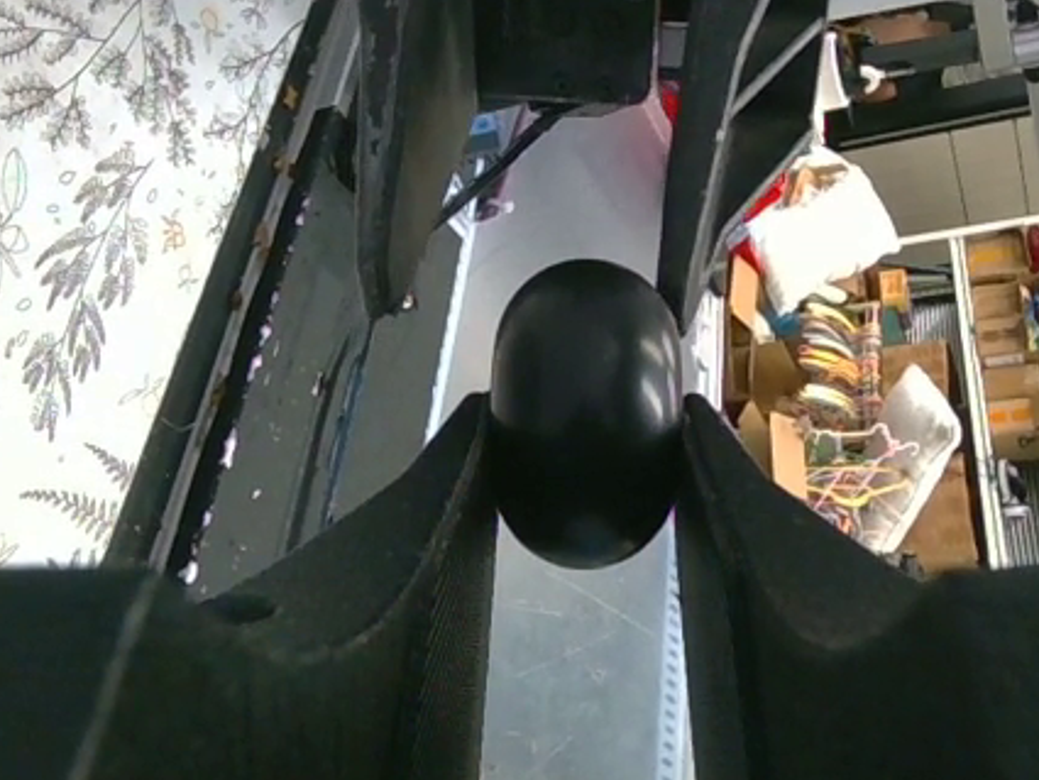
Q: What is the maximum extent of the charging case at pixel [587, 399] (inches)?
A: Tip to tip, the charging case at pixel [587, 399] measures about 1.5 inches.
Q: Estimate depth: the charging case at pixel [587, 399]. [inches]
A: The distance from the camera to the charging case at pixel [587, 399] comes out to 4.8 inches.
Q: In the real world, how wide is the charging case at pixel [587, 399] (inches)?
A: To grasp the charging case at pixel [587, 399], the gripper must open about 0.9 inches.
